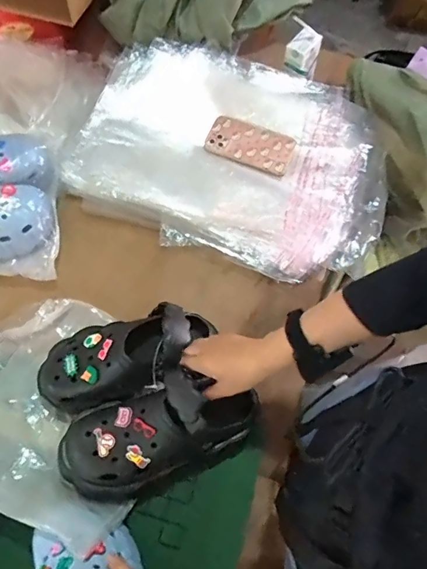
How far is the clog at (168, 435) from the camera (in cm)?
57.5
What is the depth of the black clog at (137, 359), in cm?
62.5
